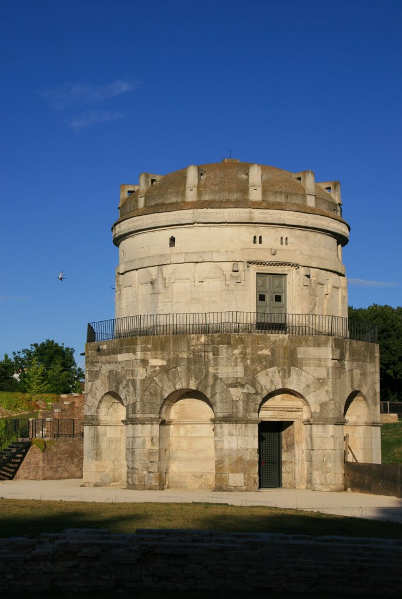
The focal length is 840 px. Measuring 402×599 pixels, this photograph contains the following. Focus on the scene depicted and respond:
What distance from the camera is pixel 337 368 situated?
31.9m

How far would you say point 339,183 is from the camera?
3744 centimetres

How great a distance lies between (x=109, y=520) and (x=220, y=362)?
11714 mm

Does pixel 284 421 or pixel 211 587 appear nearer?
pixel 211 587

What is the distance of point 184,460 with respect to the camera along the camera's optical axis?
3250 centimetres

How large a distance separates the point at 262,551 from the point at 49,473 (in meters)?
24.9

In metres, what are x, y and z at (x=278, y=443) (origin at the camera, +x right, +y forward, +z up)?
(3.02, 32.75, -5.58)

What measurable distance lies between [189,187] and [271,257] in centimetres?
443

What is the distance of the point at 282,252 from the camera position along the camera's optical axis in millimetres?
33938

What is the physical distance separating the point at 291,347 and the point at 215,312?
3633 mm

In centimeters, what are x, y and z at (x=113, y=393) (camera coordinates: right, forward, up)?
(-353, 3388, -380)

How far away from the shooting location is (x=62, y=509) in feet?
75.3

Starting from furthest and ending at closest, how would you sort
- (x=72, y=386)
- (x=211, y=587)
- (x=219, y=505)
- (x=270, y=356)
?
1. (x=72, y=386)
2. (x=270, y=356)
3. (x=219, y=505)
4. (x=211, y=587)

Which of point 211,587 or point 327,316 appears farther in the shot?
point 327,316

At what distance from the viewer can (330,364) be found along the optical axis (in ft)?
104

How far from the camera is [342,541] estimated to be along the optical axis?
15.0 metres

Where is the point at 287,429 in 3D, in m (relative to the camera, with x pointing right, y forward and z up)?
(3.32, 32.50, -5.02)

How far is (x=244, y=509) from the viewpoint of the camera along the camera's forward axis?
22984mm

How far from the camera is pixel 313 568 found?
14.2 m

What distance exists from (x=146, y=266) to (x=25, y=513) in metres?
15.0

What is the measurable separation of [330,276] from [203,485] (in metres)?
10.3

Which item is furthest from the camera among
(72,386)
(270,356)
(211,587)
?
(72,386)

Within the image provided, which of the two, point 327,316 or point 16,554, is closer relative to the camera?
point 16,554
